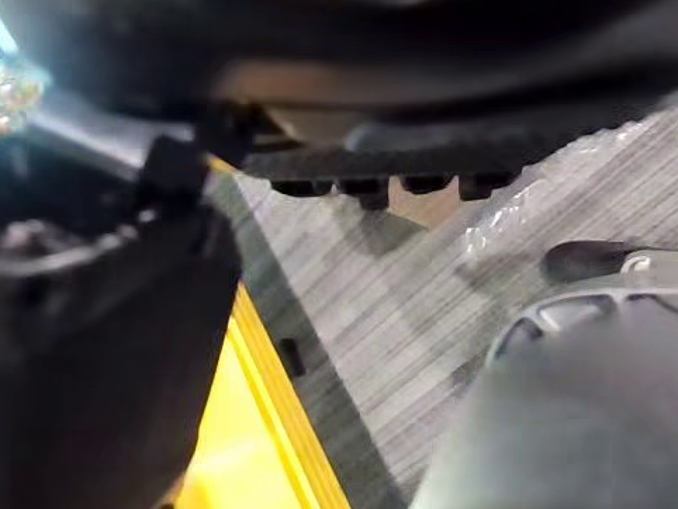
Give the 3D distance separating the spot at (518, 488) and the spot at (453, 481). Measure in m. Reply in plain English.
A straight line from the spot at (518, 488) to the spot at (453, 481) would be 0.024m long.
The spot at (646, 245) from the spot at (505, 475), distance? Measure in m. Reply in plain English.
The real-world distance between the spot at (646, 245) and the spot at (505, 475) is approximately 0.531m.
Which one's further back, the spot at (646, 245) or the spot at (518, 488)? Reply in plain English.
Of the spot at (646, 245) and the spot at (518, 488), the more remote from the camera is the spot at (646, 245).
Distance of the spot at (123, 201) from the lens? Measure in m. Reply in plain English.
The distance from the camera to the spot at (123, 201) is 0.047m.
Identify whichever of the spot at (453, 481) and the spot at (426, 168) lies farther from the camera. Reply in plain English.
Depth comparison of the spot at (453, 481) and the spot at (426, 168): the farther is the spot at (453, 481).
